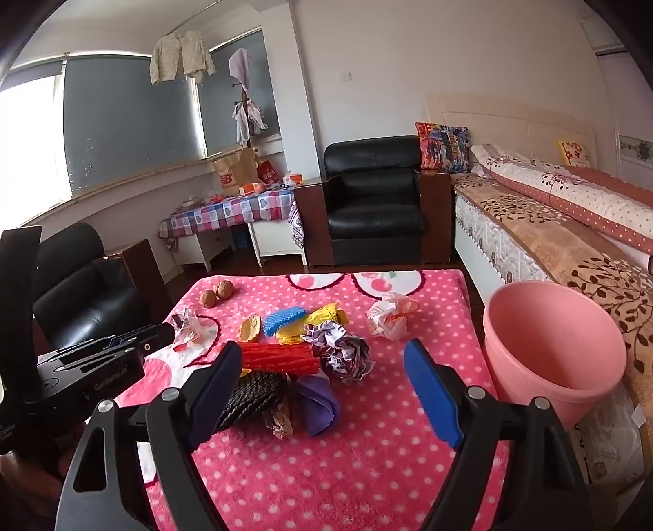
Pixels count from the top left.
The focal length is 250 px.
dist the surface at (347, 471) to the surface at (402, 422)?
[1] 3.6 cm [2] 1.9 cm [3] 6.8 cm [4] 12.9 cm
[3]
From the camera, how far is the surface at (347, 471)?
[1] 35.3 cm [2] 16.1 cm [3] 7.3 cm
[2]
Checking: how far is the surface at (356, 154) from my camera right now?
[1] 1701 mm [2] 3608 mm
[1]
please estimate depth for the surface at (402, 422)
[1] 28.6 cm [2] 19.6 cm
[2]
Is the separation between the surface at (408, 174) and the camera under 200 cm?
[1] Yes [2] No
[1]
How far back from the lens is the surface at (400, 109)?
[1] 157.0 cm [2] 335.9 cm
[1]
